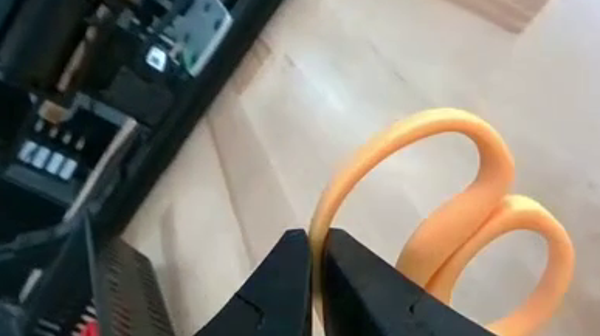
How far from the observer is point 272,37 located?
33.1 centimetres

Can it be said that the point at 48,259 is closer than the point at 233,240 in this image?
No

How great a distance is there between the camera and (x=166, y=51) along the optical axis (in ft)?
1.26

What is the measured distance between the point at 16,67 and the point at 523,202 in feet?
1.01

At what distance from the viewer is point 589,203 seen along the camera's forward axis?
0.13m

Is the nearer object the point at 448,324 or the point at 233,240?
the point at 448,324

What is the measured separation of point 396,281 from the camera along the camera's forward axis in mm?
79

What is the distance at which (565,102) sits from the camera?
0.14 metres

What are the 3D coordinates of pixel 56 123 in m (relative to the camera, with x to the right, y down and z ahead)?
(-0.737, -0.136, 1.493)

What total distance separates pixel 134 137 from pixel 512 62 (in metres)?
0.32

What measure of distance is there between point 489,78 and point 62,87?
0.28 metres

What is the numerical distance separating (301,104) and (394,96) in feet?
0.22

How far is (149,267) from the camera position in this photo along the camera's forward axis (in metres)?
0.32

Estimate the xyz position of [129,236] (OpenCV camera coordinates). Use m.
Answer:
(-0.134, 0.053, 0.390)

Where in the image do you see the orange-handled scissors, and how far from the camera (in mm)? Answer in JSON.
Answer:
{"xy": [465, 245], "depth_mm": 114}

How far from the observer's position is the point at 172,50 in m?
0.39

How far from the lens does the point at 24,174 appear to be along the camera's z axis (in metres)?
1.56

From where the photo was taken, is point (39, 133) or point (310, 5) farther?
point (39, 133)
